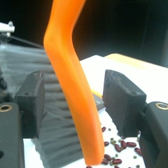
Check whether the distance from the camera to the spot at (155, 84) exceeds 0.28 metres. True or false?

true

From where this photo was taken, how far away is the spot at (66, 61)? In m, please. No need to be exact. Reply in plain English.

Roughly 0.08 metres from the viewpoint.

Of the two, the spot at (146, 79) and the spot at (119, 55), which is closest to the camera? Reply in plain English.

The closer one is the spot at (146, 79).

Please compare the spot at (123, 45) and the spot at (42, 18) and say which is nearer to the camera. Reply in plain English.

The nearer one is the spot at (42, 18).

how far away is the spot at (62, 38) from the camera in this shot
In m, please. No need to be exact. Reply in plain English.

Depth: 0.08 metres.

I need the actual distance from the spot at (146, 79) to the spot at (66, 61), not the on-screen one. In m, please. No need to be exact. Reply in plain English.

About 0.42 metres.

